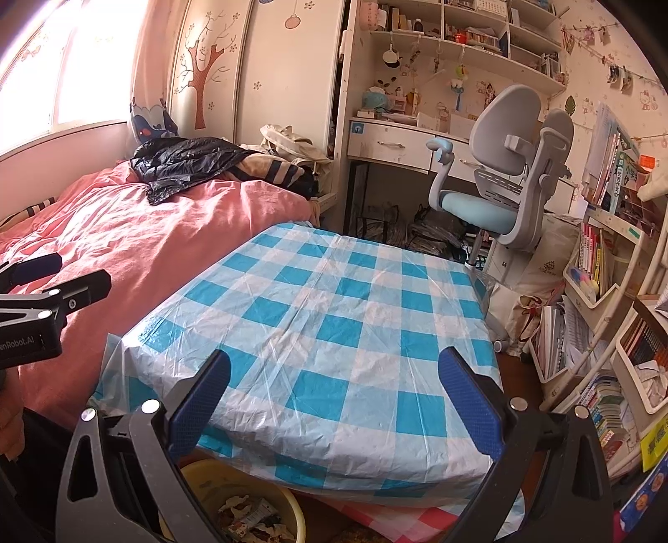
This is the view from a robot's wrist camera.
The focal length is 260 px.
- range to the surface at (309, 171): 42.0 in
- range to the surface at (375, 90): 45.1 in
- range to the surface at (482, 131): 22.3 in
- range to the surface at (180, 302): 13.5 in
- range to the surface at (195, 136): 49.6 in
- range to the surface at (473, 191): 43.1 in
